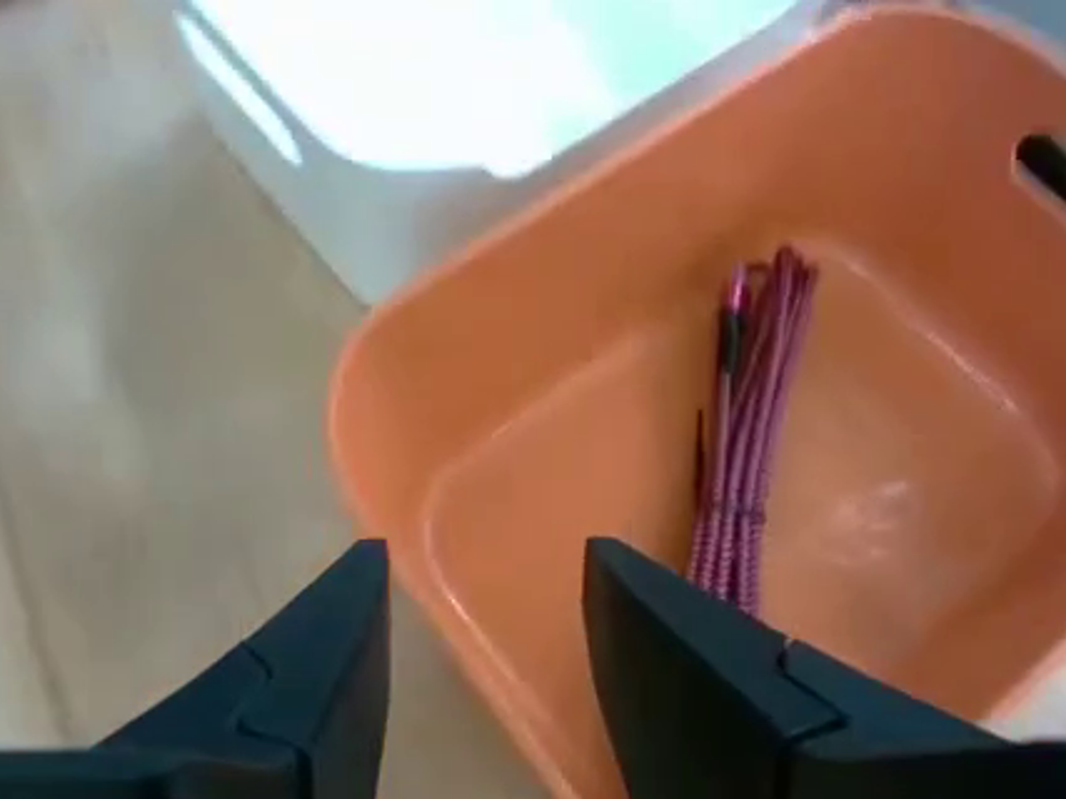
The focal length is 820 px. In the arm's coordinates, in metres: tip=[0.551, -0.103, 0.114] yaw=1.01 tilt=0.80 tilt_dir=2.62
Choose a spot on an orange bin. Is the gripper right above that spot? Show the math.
Orange bin: at (1007, 453)
Where the gripper would land: (488, 700)
Gap right in the picture ≈ 0.154 m
Gap up in the picture ≈ 0.068 m
Picture right, in the arm's axes = (cos(yaw), sin(yaw)) = (cos(1.01), sin(1.01)) = (0.532, 0.847)
Picture up, in the arm's axes = (-sin(yaw), cos(yaw)) = (-0.847, 0.532)
Move = gap right × picture right + gap up × picture up = 0.154 × (0.532, 0.847) + 0.068 × (-0.847, 0.532) = (0.024, 0.167) m
Target = tip + move = (0.551, -0.103) + (0.024, 0.167) = (0.575, 0.064) m
Distance to move = √(0.024² + 0.167²) = 0.169 m
Lined up (within 0.02 m)? 0.169 ≥ 0.02, so no
